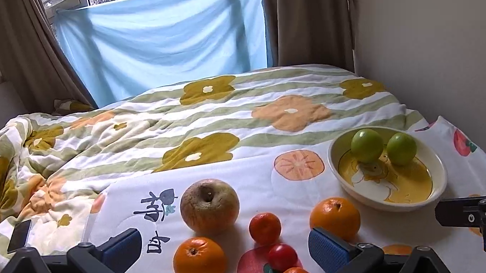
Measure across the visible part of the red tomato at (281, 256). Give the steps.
Actual span ≈ 3.3 cm
Opposite edges: (267, 262), (296, 252)
Span in the image = √((296 - 267)² + (262 - 252)²) = 31 px
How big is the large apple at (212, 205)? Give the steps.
Actual span ≈ 7.3 cm
Opposite edges: (180, 215), (238, 198)
Span in the image = √((238 - 180)² + (215 - 198)²) = 60 px
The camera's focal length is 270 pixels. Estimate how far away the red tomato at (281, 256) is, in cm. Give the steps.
Distance = focal length · actual span / span in the image = 270 · 3.3 / 31 = 28.7 cm
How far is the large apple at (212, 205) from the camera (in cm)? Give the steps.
Distance = focal length · actual span / span in the image = 270 · 7.3 / 60 = 32.9 cm
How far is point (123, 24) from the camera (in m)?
1.361
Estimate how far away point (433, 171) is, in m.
0.324
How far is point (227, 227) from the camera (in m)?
0.320
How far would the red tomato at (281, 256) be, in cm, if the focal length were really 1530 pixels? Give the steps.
Distance = focal length · actual span / span in the image = 1530 · 3.3 / 31 = 162.9 cm
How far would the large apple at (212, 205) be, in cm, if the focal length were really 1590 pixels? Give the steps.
Distance = focal length · actual span / span in the image = 1590 · 7.3 / 60 = 193.4 cm
